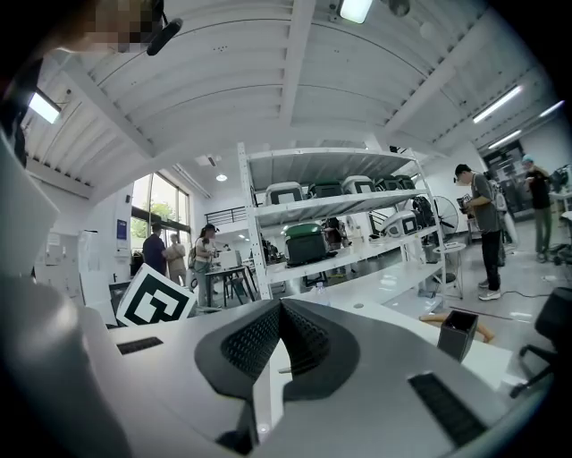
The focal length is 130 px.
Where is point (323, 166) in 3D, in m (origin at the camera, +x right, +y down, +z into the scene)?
(0.378, -0.621, 1.175)

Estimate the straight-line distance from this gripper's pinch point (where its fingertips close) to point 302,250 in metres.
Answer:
0.790

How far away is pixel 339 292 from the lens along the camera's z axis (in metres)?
1.172

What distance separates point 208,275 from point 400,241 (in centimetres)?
221.2

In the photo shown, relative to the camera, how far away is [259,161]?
925 mm

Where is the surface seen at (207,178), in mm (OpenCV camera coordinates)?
(-3357, -2420, 5350)

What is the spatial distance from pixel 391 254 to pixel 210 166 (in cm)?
679.1

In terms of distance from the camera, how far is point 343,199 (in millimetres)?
884

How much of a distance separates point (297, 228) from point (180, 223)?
6.156 meters

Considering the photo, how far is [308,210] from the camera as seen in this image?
113.3 centimetres

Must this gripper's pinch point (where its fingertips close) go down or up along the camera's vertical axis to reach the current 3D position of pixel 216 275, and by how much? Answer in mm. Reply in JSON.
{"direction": "down", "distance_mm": 538}

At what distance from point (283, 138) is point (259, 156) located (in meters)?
1.042

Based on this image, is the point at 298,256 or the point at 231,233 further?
the point at 231,233

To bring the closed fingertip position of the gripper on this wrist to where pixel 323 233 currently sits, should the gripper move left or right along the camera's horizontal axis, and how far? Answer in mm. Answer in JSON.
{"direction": "right", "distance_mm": 285}

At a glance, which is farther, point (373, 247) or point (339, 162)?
point (339, 162)

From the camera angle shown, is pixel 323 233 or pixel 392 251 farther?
pixel 392 251

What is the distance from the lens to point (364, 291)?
42.27 inches

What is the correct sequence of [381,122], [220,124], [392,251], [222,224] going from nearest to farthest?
1. [220,124]
2. [381,122]
3. [392,251]
4. [222,224]

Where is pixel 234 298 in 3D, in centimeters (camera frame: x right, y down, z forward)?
(-102.2, 138.7, 260.6)

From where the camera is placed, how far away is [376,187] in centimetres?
115.2

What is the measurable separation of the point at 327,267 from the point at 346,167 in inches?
41.67

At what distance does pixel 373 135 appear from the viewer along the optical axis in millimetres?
1645

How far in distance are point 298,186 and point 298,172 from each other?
0.286m

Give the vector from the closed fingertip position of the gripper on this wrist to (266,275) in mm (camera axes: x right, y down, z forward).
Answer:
(-91, 208, 683)

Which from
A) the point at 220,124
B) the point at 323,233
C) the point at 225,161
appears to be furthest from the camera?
the point at 225,161

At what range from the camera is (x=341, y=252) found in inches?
42.91

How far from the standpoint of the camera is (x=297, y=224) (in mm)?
1452
